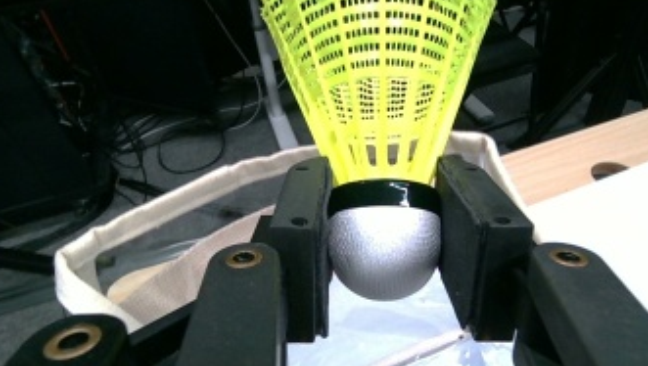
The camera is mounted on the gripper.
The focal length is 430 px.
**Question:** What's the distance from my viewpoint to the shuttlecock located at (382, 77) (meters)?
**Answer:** 0.092

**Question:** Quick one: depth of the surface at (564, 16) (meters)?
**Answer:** 1.195

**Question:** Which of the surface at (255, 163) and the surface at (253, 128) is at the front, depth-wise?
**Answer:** surface at (255, 163)

